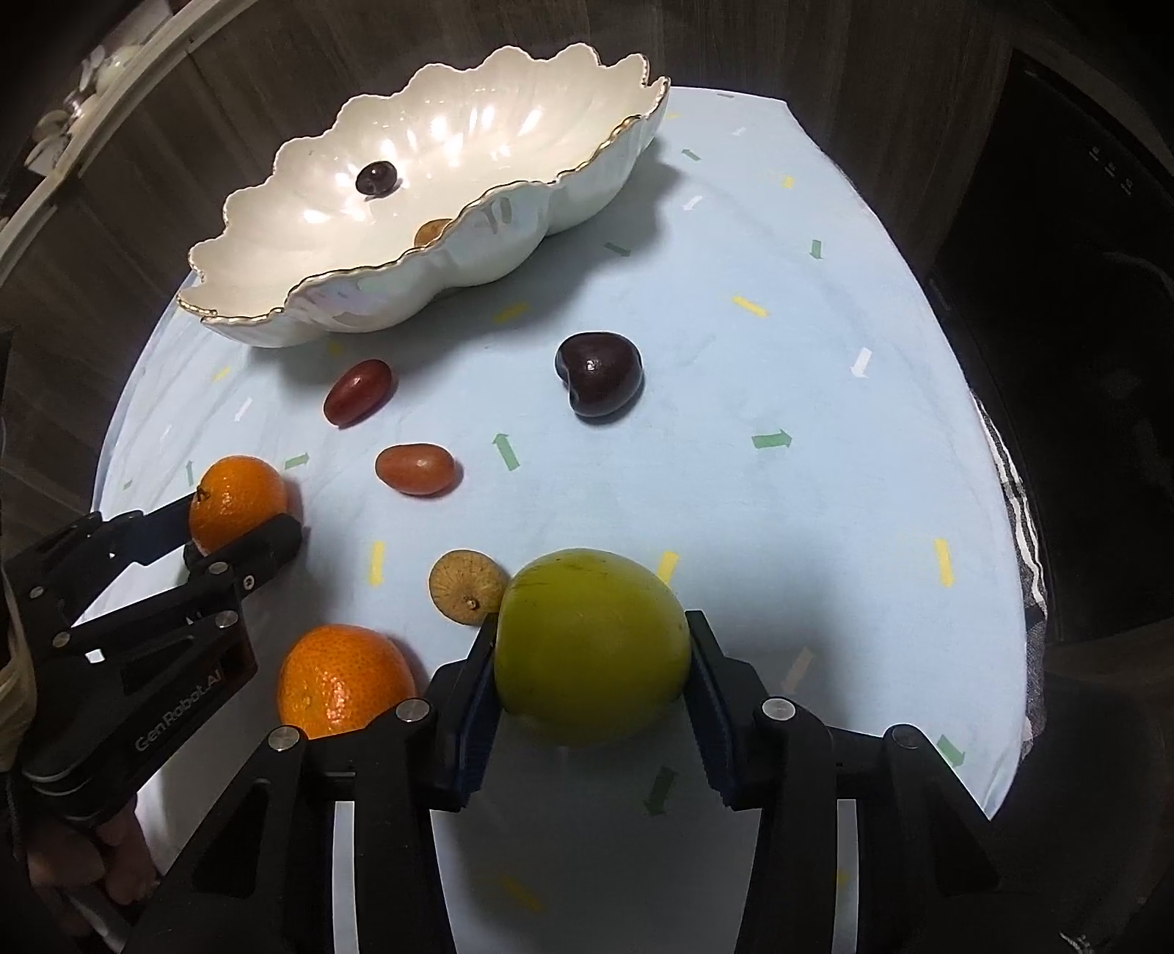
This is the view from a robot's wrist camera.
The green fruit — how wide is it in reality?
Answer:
0.041 metres.
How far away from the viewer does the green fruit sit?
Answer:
0.085 metres.
